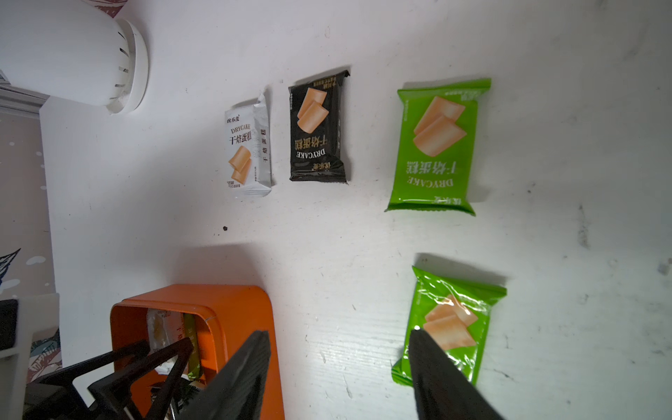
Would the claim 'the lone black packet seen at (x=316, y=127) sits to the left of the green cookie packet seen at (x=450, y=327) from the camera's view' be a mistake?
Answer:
No.
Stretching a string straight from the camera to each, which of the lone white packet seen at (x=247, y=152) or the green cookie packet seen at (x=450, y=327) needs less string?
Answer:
The green cookie packet.
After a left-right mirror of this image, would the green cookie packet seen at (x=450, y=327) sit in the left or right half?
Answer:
Left.
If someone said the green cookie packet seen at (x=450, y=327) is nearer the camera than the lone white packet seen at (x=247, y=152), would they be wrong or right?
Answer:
Right.
